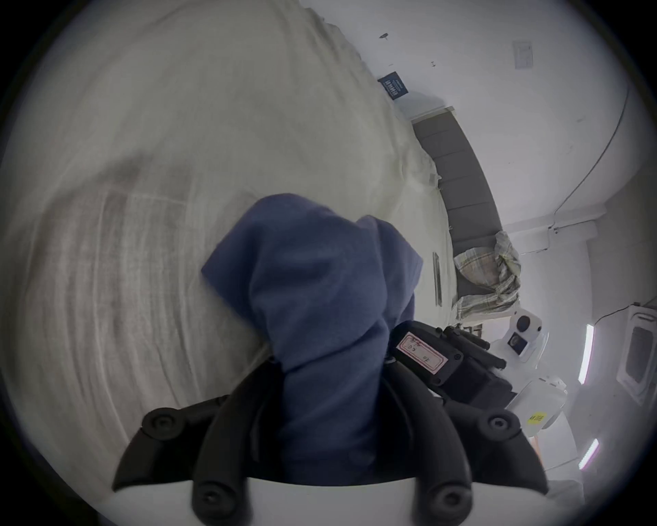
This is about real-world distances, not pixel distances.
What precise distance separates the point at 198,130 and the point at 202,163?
0.021 m

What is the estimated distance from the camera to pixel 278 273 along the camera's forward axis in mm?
87

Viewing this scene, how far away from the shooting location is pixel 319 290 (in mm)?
86

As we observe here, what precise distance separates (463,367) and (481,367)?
0.048 feet

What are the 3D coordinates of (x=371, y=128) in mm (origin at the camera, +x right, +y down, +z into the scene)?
(69, -223, 268)

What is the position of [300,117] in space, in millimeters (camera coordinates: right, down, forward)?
(-24, -122, 133)

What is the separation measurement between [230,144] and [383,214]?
193 millimetres

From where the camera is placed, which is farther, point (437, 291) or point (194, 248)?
point (437, 291)

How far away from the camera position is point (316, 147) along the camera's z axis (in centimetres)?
14.5

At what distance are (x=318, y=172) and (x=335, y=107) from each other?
125mm

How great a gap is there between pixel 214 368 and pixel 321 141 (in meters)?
0.182

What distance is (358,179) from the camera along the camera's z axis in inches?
7.76

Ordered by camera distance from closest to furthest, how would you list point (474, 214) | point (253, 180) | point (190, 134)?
point (190, 134) < point (253, 180) < point (474, 214)

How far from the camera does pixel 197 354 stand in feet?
0.205

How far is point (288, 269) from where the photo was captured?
0.087 meters

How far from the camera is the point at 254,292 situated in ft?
0.282

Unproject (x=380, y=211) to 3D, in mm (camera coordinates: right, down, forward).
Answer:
(64, -65, 230)

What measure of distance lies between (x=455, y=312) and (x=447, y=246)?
0.273 meters

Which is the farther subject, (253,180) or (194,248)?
(253,180)

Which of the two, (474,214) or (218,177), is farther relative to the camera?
(474,214)

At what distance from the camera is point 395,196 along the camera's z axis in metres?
0.287

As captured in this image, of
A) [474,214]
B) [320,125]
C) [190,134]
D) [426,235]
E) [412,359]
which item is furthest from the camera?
[474,214]

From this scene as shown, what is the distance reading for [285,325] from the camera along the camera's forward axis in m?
0.082
